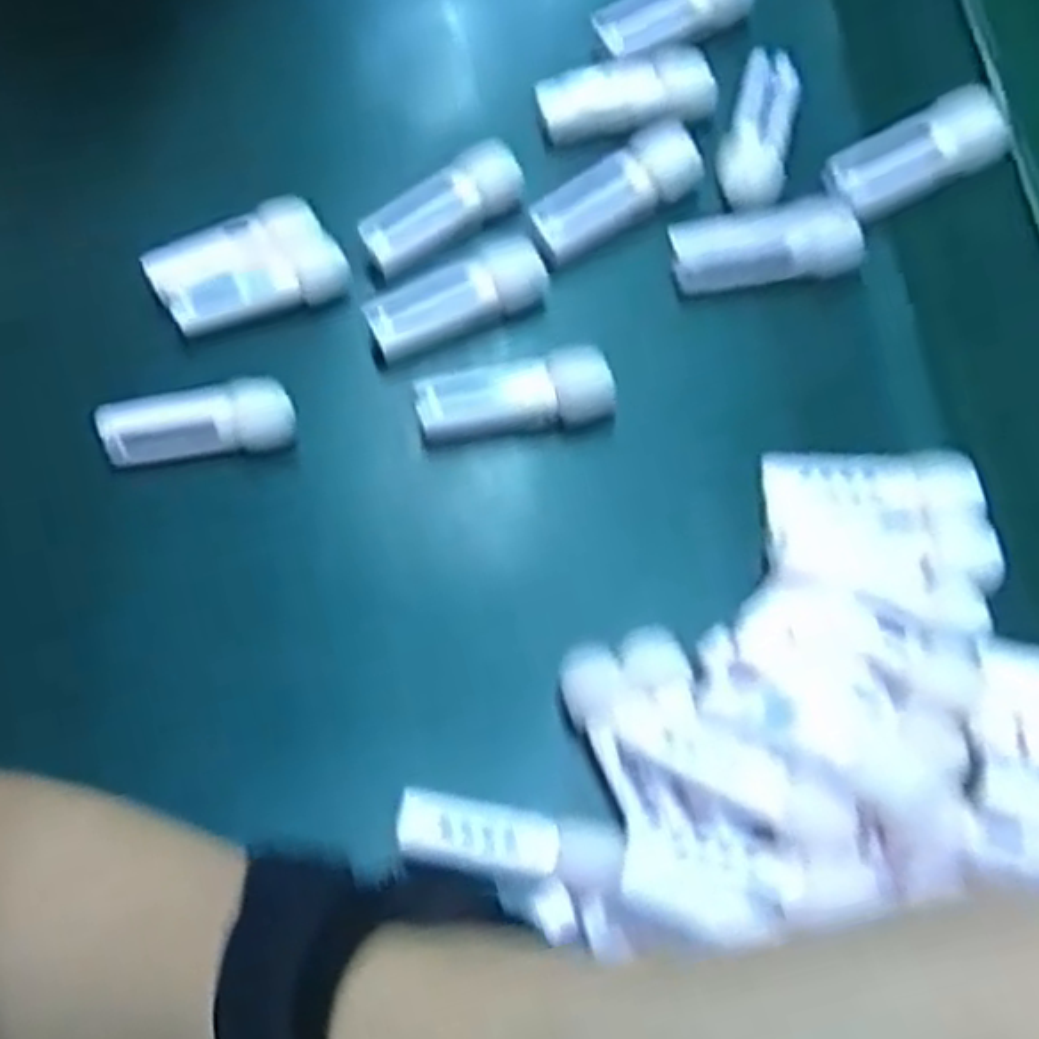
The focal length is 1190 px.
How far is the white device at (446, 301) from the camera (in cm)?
42.3
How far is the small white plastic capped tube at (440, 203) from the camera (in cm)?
43.5
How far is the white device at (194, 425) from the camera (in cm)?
40.6
